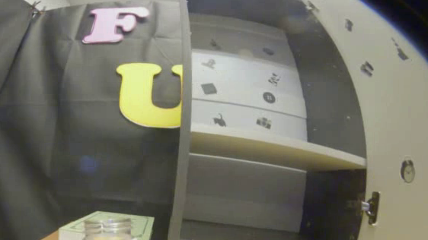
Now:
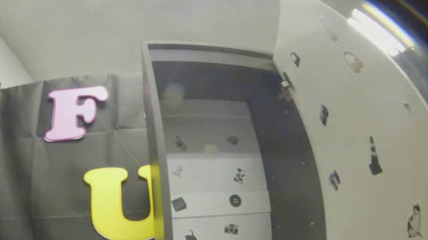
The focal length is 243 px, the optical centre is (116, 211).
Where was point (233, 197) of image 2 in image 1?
[266, 94]
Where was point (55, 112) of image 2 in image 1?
[95, 23]
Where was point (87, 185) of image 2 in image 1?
[118, 75]
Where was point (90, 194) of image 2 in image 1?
[120, 83]
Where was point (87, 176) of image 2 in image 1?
[119, 68]
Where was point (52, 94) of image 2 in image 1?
[94, 11]
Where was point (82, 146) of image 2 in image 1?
[118, 48]
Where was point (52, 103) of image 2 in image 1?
[93, 17]
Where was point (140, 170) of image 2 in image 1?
[174, 67]
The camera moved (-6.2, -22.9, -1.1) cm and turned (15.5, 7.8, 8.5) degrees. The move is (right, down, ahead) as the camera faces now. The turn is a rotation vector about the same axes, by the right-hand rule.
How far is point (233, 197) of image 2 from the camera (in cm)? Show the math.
In image 1: (266, 94)
Lens distortion: too large to triangulate
Depth by eye ~ 69.5 cm
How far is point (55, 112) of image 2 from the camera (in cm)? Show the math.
In image 1: (95, 23)
Lens distortion: too large to triangulate
Depth by eye ~ 103.8 cm
